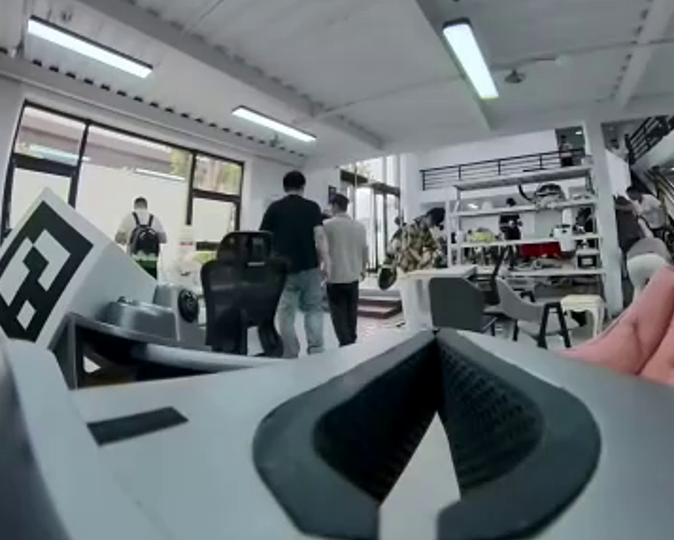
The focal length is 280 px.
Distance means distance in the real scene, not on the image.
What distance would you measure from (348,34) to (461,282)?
2311mm

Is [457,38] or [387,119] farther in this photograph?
[387,119]

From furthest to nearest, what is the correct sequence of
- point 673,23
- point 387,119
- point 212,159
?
point 212,159 → point 387,119 → point 673,23

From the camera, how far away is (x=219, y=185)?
4.75 metres

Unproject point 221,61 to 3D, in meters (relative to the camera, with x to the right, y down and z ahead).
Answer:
(-1.309, -1.946, 2.462)

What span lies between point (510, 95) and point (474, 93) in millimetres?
596

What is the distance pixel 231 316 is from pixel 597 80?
420.6 centimetres

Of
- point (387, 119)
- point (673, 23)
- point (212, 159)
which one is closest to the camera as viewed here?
point (673, 23)

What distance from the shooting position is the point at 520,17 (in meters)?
1.37

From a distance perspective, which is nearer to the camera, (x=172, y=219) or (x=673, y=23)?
(x=673, y=23)

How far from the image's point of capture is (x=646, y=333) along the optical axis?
686 mm

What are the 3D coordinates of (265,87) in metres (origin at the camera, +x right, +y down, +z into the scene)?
(-0.925, -1.939, 2.884)

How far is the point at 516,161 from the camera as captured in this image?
333.5 cm

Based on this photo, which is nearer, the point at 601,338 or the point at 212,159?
the point at 601,338

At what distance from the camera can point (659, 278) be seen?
2.248ft

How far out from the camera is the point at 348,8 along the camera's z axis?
169.3cm

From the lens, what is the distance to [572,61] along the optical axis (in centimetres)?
168.3

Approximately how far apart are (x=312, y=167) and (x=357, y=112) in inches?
68.66

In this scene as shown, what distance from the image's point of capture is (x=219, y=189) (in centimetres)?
476.0

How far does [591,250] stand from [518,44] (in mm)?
2559

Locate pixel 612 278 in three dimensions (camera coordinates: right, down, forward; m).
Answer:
(3.141, 0.320, 2.397)

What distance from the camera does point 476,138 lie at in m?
3.52

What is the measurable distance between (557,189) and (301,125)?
3618 millimetres
